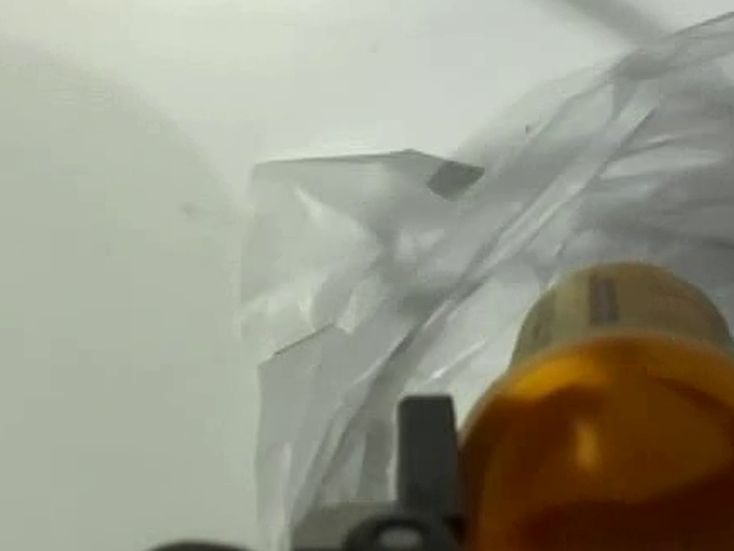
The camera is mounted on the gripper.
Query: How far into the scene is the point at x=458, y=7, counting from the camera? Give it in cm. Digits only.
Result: 32.2
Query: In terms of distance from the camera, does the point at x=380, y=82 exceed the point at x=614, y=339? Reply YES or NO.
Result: YES
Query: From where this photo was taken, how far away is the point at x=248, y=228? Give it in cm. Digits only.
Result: 34.9
